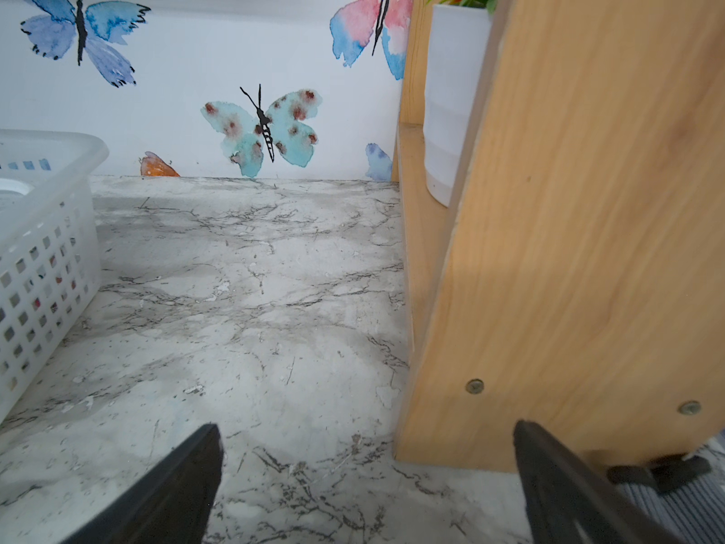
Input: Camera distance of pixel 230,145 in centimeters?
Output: Its depth is about 41.3 cm.
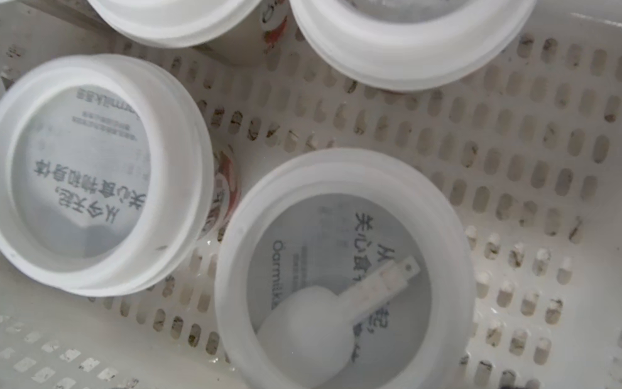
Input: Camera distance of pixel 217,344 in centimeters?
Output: Its depth is about 19.8 cm.
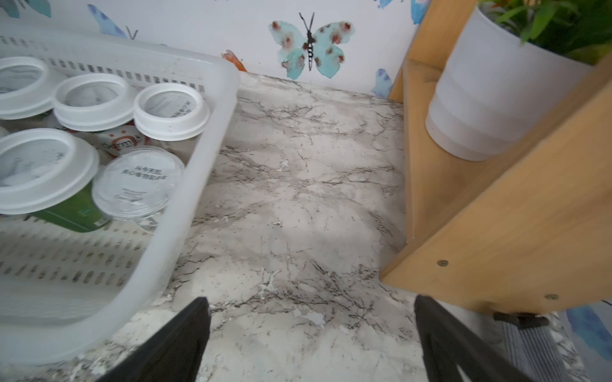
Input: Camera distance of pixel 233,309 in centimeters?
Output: Its depth is about 20.7 cm.
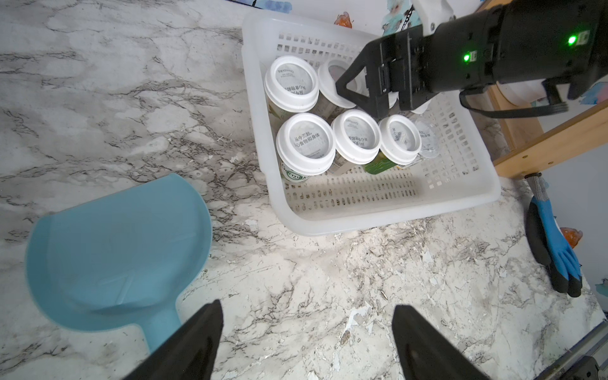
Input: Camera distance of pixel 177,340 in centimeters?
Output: Its depth is about 6.9 cm.
